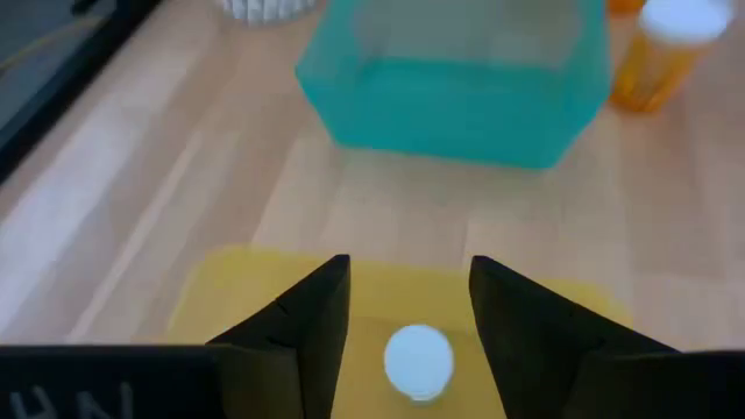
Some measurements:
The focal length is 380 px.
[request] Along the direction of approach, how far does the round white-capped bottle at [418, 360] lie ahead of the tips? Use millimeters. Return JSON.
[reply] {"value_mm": 20}
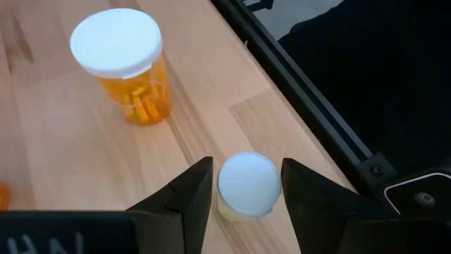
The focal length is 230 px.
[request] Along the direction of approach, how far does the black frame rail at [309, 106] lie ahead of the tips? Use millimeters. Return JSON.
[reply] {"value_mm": 84}
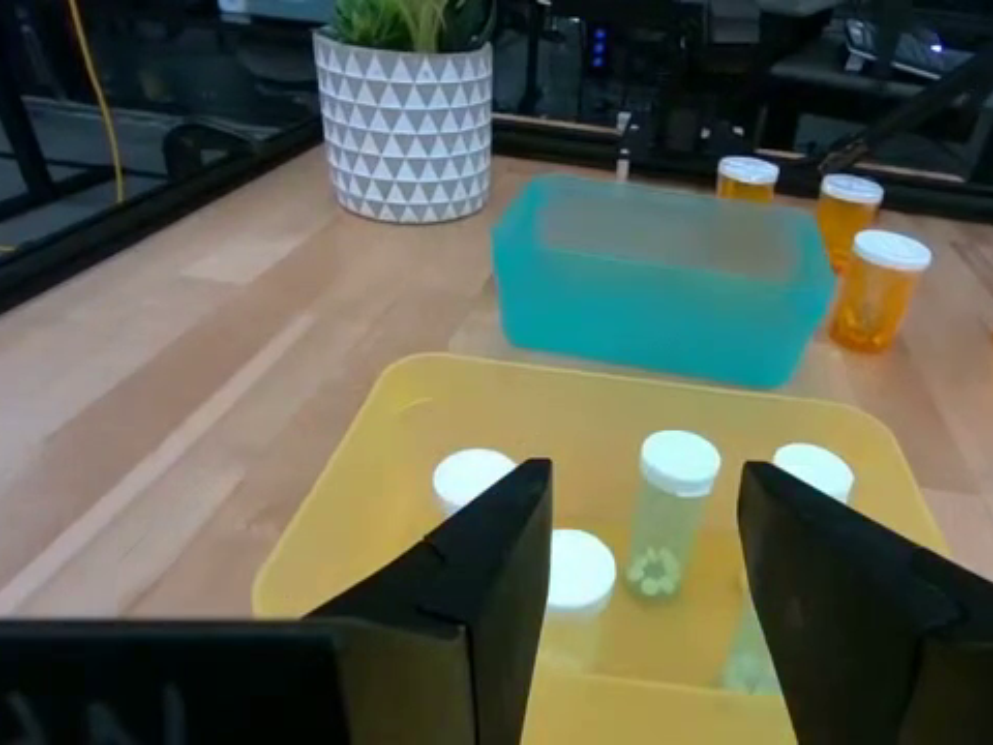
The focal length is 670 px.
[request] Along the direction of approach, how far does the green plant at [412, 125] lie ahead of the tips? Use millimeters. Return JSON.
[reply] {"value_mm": 423}
